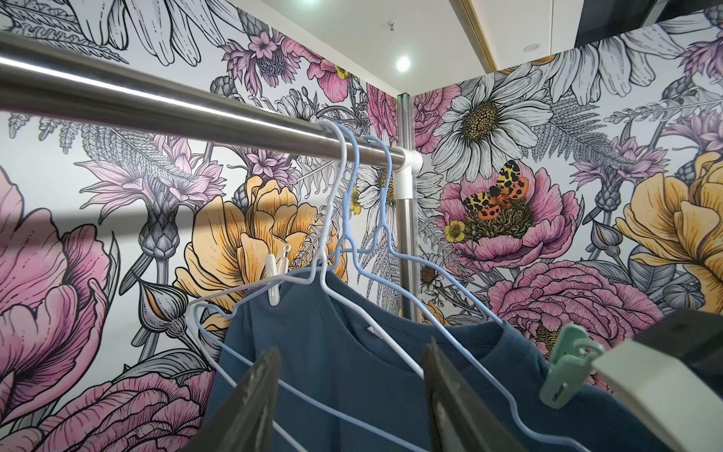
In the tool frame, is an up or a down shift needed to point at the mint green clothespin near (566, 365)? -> The gripper should go down.
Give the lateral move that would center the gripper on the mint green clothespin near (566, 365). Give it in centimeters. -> Maybe 12.9 cm right.
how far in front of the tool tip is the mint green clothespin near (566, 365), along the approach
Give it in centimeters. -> Approx. 3.7 cm.
